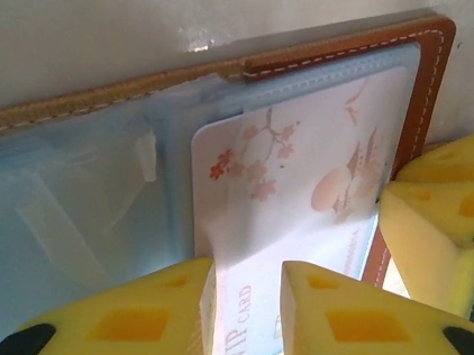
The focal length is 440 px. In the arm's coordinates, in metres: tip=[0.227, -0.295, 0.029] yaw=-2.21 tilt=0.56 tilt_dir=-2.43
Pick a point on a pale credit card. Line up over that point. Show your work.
Pale credit card: pixel (292, 172)
Spot straight below the gripper: (233, 259)
Gap right in the picture ≈ 0.015 m
Gap up in the picture ≈ 0.019 m
Picture right, in the arm's axes = (cos(yaw), sin(yaw)) = (cos(-2.21), sin(-2.21)) = (-0.597, -0.803)
Picture up, in the arm's axes = (-sin(yaw), cos(yaw)) = (0.803, -0.597)
Move = gap right · picture right + gap up · picture up = 0.015 · (-0.597, -0.803) + 0.019 · (0.803, -0.597) = (0.006, -0.023) m
Target = tip + move = (0.227, -0.295) + (0.006, -0.023) = (0.233, -0.318) m
Length of the move = √(0.006² + (-0.023)²) = 0.024 m
Already lined up (within 0.02 m)? 0.024 ≥ 0.02, so no
